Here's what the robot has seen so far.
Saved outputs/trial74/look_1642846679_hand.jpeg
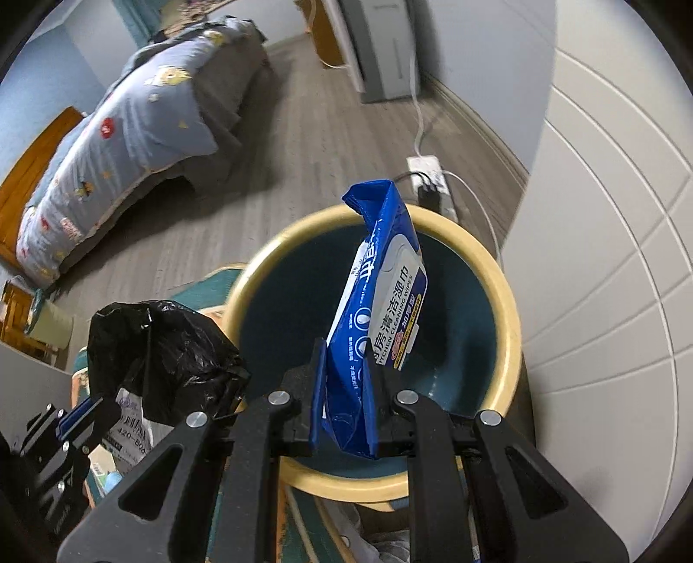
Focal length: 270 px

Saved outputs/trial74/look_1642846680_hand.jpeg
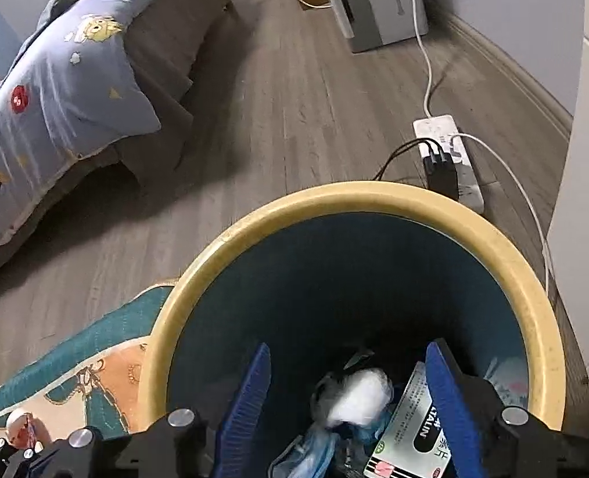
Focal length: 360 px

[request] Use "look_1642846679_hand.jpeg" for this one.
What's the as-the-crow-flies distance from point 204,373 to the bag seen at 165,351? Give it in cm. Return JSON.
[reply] {"result_cm": 2.7}
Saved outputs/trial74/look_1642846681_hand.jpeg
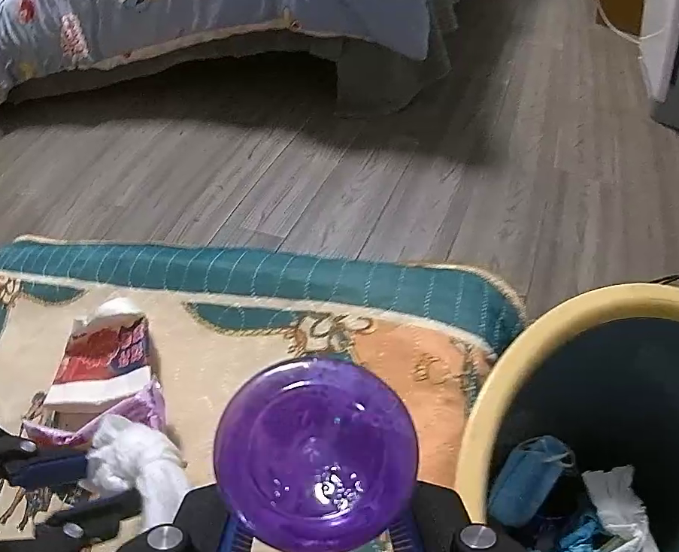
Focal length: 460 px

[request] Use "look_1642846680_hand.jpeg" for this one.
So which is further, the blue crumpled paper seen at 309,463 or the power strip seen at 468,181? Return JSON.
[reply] {"result": "power strip"}
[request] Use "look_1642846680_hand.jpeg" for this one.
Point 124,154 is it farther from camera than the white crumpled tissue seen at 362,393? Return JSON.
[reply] {"result": true}
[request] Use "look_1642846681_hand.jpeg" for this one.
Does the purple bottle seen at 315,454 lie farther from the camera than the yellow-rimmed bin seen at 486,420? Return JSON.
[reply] {"result": false}
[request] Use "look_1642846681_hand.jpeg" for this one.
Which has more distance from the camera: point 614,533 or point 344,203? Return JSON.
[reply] {"result": "point 344,203"}
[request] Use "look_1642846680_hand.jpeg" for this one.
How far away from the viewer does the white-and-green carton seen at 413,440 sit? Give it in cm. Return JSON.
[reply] {"result_cm": 26.4}
